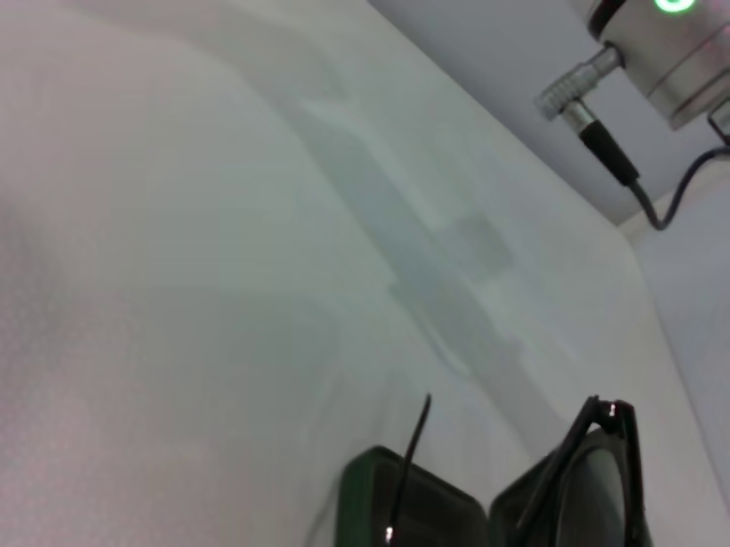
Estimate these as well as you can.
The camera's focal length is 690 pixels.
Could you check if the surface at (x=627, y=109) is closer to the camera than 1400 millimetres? yes
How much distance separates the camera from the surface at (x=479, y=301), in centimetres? About 40.4 centimetres from the camera.
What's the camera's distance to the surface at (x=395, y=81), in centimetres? I'd estimate 50.4 centimetres.
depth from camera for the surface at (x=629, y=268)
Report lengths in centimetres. The depth is 65.5 centimetres.
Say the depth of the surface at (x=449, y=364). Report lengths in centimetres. Roughly 34.6 centimetres.
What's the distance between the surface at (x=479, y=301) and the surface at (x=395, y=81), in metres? Somewhere around 0.192 metres.
